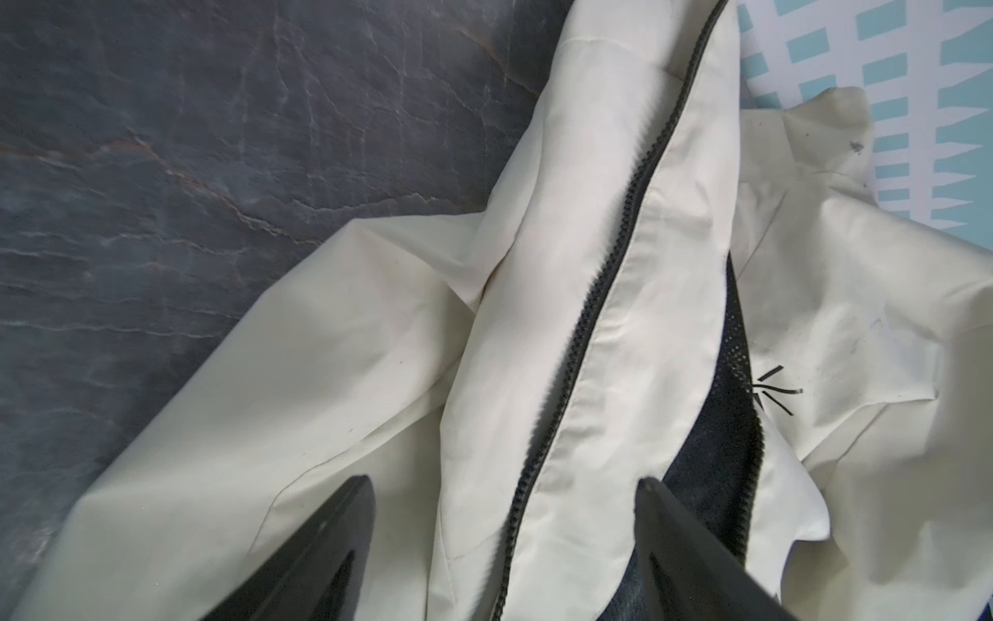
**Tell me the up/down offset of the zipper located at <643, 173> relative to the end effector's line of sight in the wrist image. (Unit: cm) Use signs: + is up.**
6.5

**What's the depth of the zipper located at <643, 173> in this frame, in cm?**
15.8

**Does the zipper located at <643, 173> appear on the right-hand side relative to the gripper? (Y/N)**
Y

